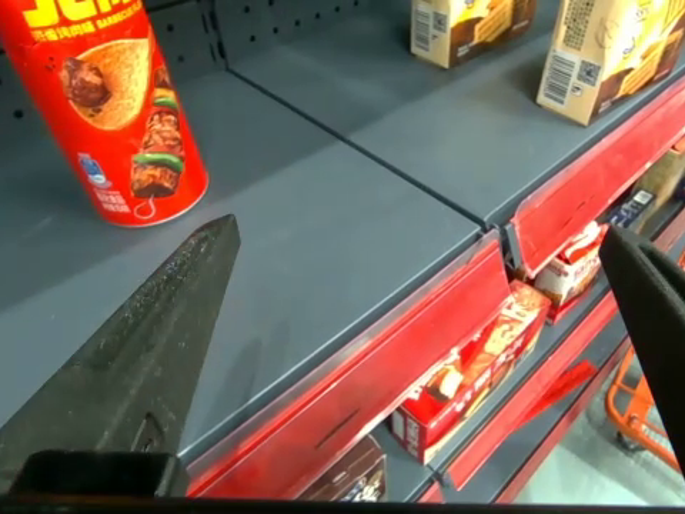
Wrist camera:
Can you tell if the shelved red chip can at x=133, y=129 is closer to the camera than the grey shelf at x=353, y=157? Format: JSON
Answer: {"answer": true}
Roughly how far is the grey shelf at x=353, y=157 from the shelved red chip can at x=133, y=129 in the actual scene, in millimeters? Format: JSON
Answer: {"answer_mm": 127}
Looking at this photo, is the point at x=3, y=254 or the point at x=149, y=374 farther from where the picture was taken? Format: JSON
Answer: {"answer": "point at x=3, y=254"}
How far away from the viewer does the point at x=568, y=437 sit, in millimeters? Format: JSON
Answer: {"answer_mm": 1019}
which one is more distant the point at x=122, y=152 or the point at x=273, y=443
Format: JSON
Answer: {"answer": "point at x=122, y=152"}
